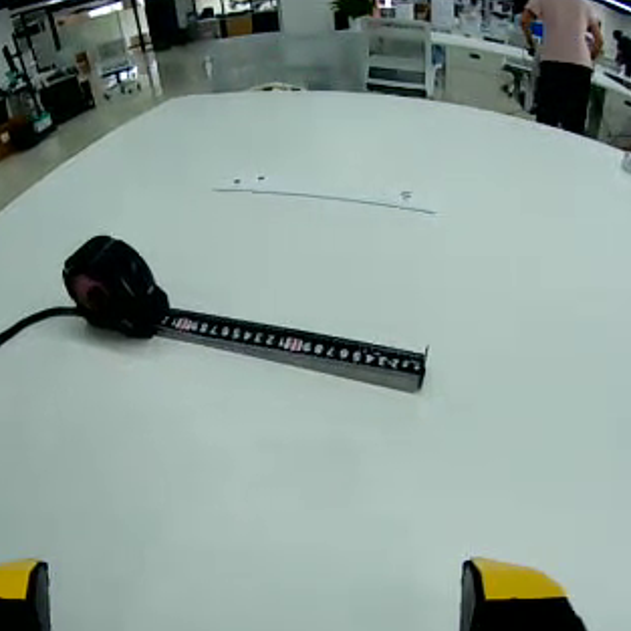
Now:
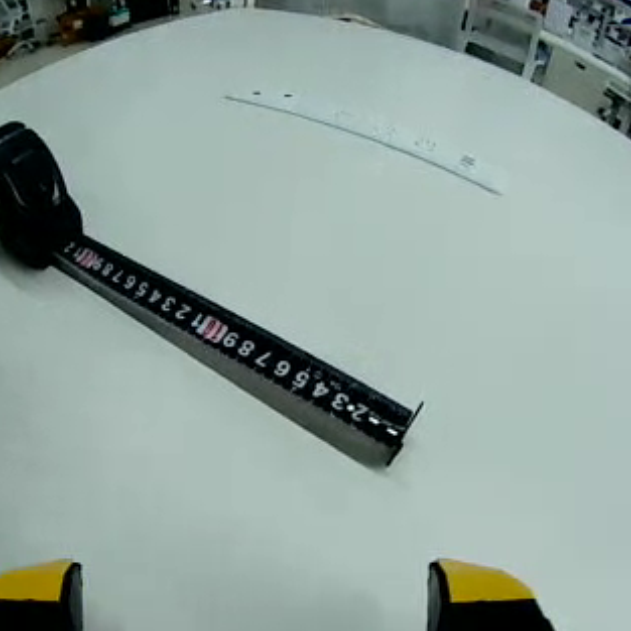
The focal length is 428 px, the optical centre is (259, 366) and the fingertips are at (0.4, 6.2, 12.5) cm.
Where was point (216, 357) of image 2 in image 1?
[301, 359]
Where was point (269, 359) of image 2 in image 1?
[334, 351]
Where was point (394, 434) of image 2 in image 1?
[418, 368]
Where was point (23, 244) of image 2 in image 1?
[129, 324]
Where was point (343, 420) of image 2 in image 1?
[387, 369]
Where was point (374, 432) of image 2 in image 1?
[407, 370]
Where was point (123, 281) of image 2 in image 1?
[220, 332]
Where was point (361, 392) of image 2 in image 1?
[392, 352]
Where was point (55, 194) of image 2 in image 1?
[150, 283]
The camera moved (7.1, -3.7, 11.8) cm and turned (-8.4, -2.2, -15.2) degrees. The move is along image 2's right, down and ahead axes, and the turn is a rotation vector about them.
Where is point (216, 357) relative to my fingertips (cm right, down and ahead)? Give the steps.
Match in image 1: (301, 359)
Lens distortion: small
Without the rotation = (301, 359) rotated by (8.4, 2.2, 15.2) degrees = (327, 310)
Disparity in x = 327 − 216 = 111 px
Pixels from centre = 327 − 259 = 68 px
Depth = (focal length × move right − pixels from centre × move ahead) ÷ disparity = (428 × 7.1 − 68 × 11.8) ÷ 111 = (3038.8 − 802.4) ÷ 111 = 2236.4 ÷ 111 = 20.1 cm
Right of the camera = (x − centre x) × depth ÷ focal length = (216 − 259) × 20.1 ÷ 428 = -2.0 cm
Down from the camera = (y − centre y) × depth ÷ focal length = (357 − 366) × 20.1 ÷ 428 = -0.4 cm
From the fingertips = (right, down, depth) − fingertips = (-2.0, -0.4, 20.1) − (0.4, 6.2, 12.5) = (-2.4, -6.6, 7.6) cm
Between the fingers? no
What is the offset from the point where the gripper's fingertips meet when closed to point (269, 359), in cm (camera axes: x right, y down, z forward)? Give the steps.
Match in image 1: (334, 351)
Lens distortion: small
Without the rotation = (334, 351) rotated by (8.4, 2.2, 15.2) degrees = (362, 311)
Disparity in x = 362 − 269 = 93 px
Pixels from centre = 362 − 259 = 103 px
Depth = (focal length × move right − pixels from centre × move ahead) ÷ disparity = (428 × 7.1 − 103 × 11.8) ÷ 93 = (3038.8 − 1215.4) ÷ 93 = 1823.4 ÷ 93 = 19.6 cm
Right of the camera = (x − centre x) × depth ÷ focal length = (269 − 259) × 19.6 ÷ 428 = 0.5 cm
Down from the camera = (y − centre y) × depth ÷ focal length = (359 − 366) × 19.6 ÷ 428 = -0.3 cm
From the fingertips = (right, down, depth) − fingertips = (0.5, -0.3, 19.6) − (0.4, 6.2, 12.5) = (0.1, -6.5, 7.1) cm
Between the fingers? no
